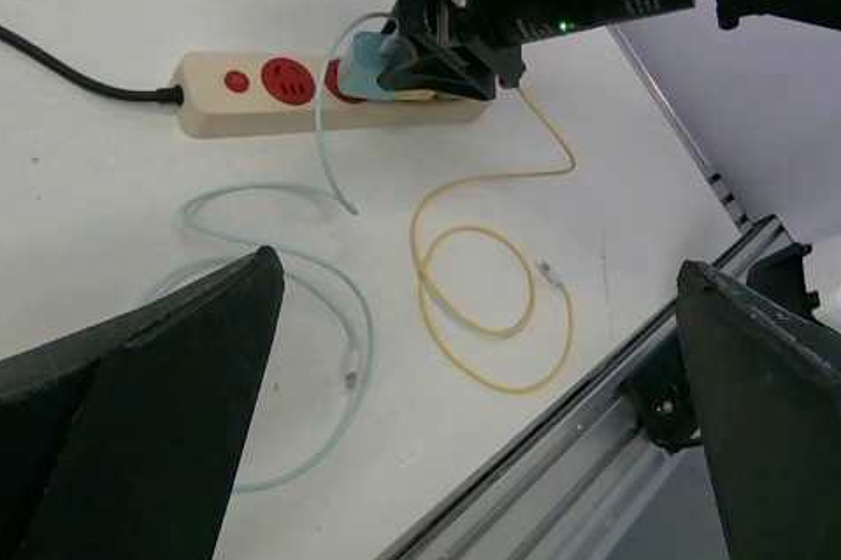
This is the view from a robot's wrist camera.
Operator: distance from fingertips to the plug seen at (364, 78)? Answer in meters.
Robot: Around 0.329 m
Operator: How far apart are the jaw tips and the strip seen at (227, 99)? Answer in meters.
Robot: Around 0.329 m
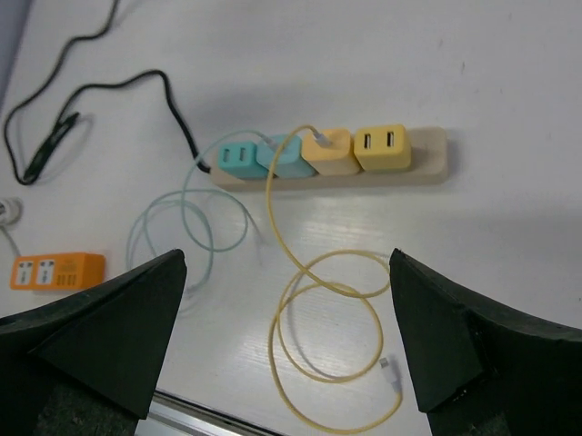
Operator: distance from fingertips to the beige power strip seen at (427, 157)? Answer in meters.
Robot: Around 0.209 m
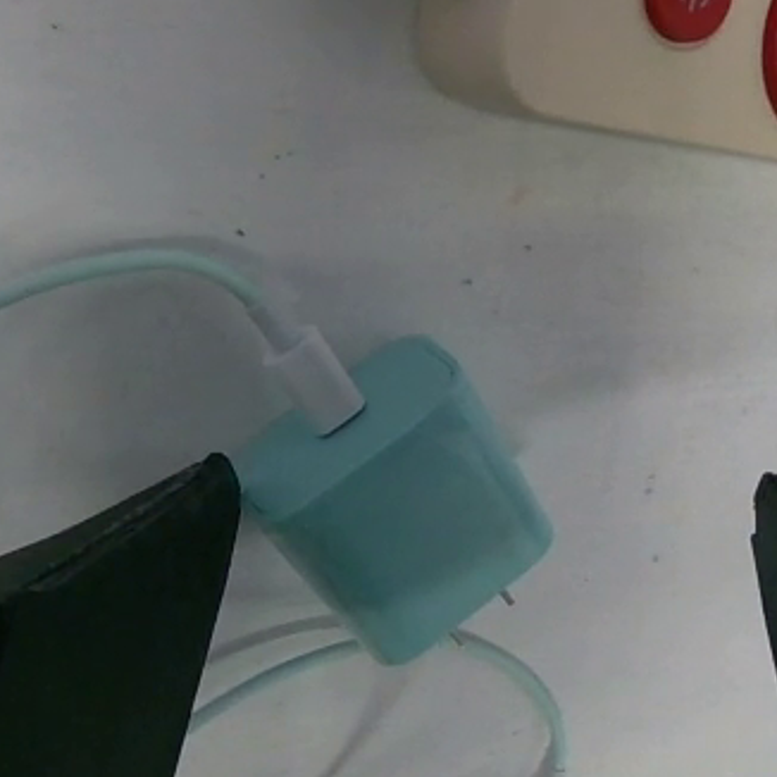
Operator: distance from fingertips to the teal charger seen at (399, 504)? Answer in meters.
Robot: Around 0.017 m
